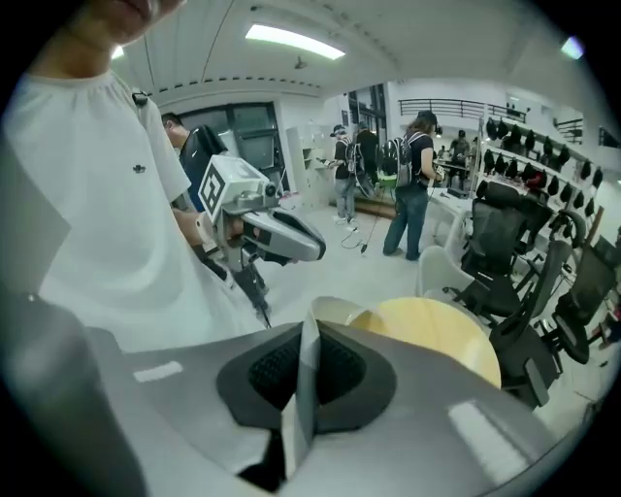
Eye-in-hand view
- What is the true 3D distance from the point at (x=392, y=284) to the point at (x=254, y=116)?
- 12.6 feet
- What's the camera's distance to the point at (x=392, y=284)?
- 4.8 feet
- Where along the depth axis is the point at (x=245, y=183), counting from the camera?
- 0.6 feet
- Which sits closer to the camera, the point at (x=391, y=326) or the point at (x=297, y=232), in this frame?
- the point at (x=297, y=232)
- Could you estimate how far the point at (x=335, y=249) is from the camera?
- 6.9 feet
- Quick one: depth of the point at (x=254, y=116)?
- 7.7 feet
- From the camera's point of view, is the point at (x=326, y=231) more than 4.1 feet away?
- yep
